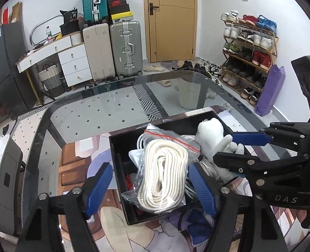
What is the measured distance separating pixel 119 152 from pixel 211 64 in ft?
6.358

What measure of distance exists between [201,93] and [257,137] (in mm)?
470

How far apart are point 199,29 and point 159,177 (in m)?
2.500

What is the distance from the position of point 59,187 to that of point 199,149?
250 mm

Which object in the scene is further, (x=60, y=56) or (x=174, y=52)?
(x=174, y=52)

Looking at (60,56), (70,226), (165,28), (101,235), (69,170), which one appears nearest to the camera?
(70,226)

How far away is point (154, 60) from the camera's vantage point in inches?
77.45

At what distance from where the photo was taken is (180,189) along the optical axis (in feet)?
0.396

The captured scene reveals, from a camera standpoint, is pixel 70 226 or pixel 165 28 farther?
pixel 165 28

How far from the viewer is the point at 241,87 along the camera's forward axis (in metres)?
1.322

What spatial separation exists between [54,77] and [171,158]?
1790 mm

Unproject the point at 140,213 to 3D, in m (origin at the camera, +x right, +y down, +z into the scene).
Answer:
(-0.019, 0.114, 0.139)

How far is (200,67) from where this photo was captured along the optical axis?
1.534 m

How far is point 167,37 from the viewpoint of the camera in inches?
68.22

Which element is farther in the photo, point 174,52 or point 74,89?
point 174,52

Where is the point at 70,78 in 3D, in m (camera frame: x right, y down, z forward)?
(-1.041, -0.595, 1.270)

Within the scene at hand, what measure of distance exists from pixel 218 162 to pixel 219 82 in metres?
1.315

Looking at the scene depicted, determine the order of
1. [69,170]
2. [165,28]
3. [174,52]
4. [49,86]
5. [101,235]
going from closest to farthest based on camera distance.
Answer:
[101,235] → [69,170] → [49,86] → [165,28] → [174,52]

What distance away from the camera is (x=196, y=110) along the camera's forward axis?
1.084ft

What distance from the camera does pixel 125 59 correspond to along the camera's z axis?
4.447ft

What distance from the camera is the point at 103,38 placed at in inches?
43.08

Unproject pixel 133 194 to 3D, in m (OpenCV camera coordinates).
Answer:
(-0.021, 0.069, 0.117)

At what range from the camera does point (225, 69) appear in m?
1.380
